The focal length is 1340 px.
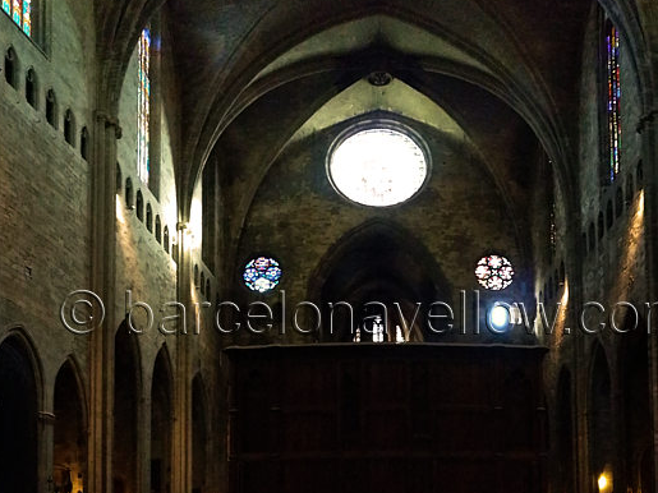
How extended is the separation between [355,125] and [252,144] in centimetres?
455

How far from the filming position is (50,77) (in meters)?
26.4

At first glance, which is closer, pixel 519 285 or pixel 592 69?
pixel 592 69

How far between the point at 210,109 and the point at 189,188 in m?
2.32

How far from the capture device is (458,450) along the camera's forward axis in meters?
31.6

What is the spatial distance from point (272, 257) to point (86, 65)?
65.9ft

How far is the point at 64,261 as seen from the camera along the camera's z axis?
88.9 ft

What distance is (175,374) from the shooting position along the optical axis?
121ft

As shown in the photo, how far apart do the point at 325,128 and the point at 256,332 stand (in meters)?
7.77

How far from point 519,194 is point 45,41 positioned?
2389 centimetres

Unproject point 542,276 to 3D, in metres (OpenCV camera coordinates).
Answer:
(7.13, 1.00, 44.64)

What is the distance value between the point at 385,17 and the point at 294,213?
33.9 ft

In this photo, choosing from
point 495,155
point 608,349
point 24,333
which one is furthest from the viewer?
point 495,155

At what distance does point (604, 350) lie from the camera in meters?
33.8

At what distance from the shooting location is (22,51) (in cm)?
2486

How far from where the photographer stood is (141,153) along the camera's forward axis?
111ft

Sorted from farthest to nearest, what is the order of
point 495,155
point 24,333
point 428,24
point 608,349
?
1. point 495,155
2. point 428,24
3. point 608,349
4. point 24,333

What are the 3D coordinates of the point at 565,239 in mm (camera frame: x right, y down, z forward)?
(6824, -203, 38552)

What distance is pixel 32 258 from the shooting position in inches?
992

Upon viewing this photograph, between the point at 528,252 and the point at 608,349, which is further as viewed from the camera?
the point at 528,252

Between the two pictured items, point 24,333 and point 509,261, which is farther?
point 509,261

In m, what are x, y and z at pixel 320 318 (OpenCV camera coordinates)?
(-0.32, 2.60, 48.41)

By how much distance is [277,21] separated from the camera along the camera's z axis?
37596 mm
